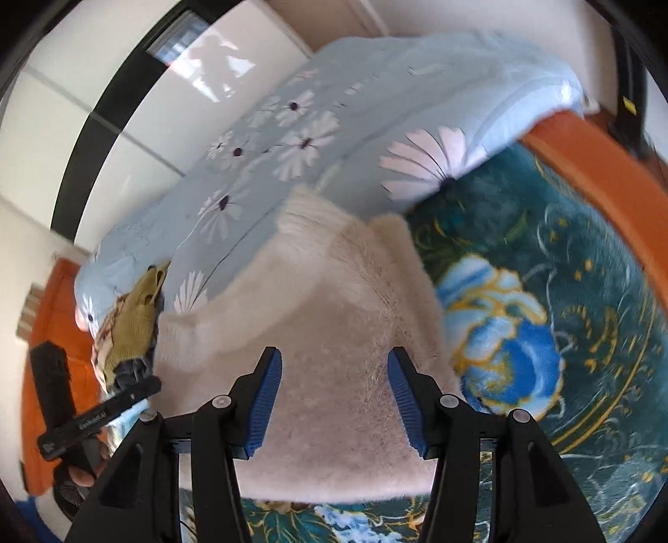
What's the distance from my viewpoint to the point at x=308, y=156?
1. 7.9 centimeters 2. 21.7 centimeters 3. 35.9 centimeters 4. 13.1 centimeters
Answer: 3. 35.9 centimeters
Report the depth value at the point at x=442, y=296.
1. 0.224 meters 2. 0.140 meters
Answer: 1. 0.224 meters
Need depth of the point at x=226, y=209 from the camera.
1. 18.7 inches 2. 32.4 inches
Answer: 1. 18.7 inches
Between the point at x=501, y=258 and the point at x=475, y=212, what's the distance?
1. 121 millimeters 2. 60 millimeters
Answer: 2. 60 millimeters
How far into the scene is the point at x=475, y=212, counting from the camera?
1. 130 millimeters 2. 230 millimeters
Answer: 2. 230 millimeters
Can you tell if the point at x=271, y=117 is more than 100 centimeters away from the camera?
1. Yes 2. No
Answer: 2. No
